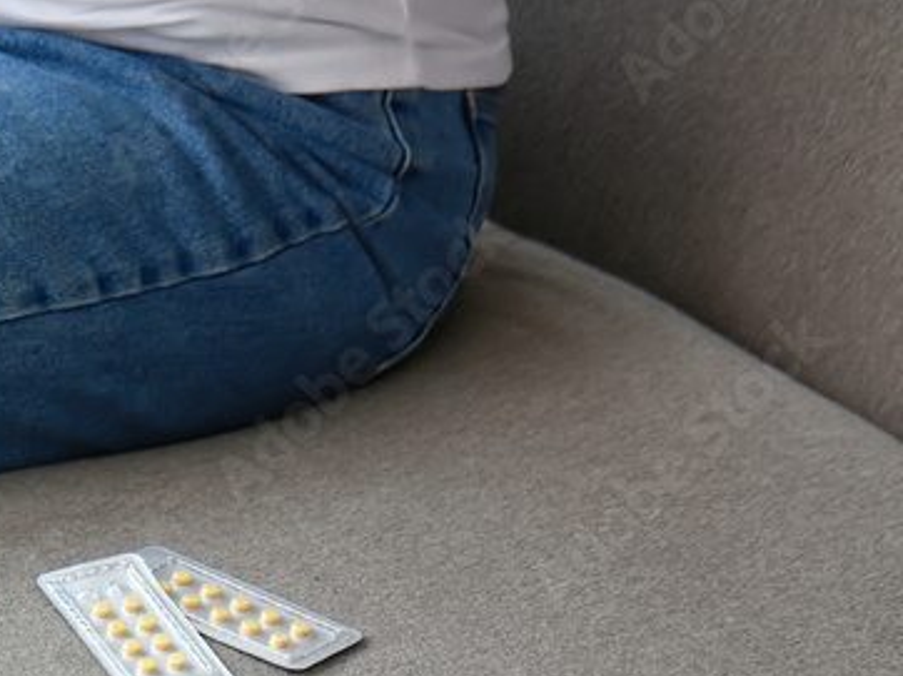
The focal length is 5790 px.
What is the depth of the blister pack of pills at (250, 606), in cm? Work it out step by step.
Edge pixels: (139, 553), (352, 645)
True size: about 8.4 cm
Apparent size = sqrt((352 - 139)^2 + (645 - 553)^2) = 232 px
Distance = focal length * true size / apparent size = 5790 * 8.4 / 232 = 209.6 cm
